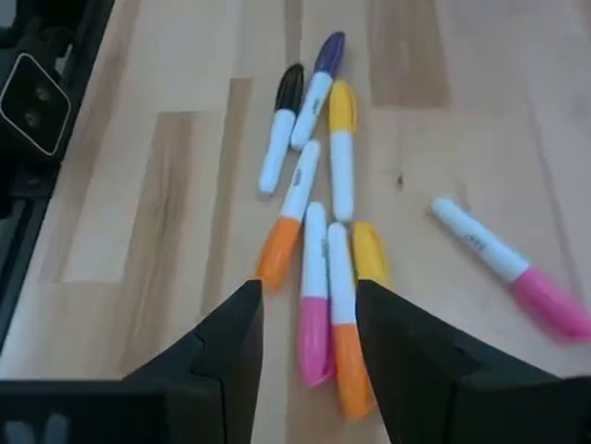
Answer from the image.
Operator: Range to pixel (x=94, y=121)? Answer in cm. Round it.
Robot: 24 centimeters.
Operator: What depth does the camera see pixel (x=515, y=191) at? Answer in cm. Round it.
Robot: 21 centimeters.
Operator: Work out how far pixel (x=464, y=342) is from pixel (x=530, y=121). Answer in cm. Round it.
Robot: 20 centimeters.
Operator: Given pixel (x=464, y=342) and pixel (x=420, y=199), return the one closer to the camera.
Robot: Pixel (x=464, y=342).
Operator: What's the straight distance from pixel (x=94, y=121) over to pixel (x=287, y=173)? Answer in cm. Round it.
Robot: 13 centimeters.
Operator: Let me know the depth of pixel (x=530, y=121). Answer in cm. Round it.
Robot: 23 centimeters.
